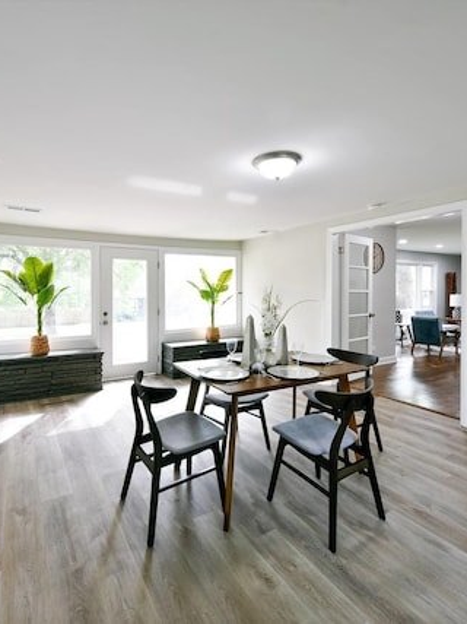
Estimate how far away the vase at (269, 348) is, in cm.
261.1
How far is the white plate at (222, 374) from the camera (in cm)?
234.7
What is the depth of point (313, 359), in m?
2.85
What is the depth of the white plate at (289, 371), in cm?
238.9
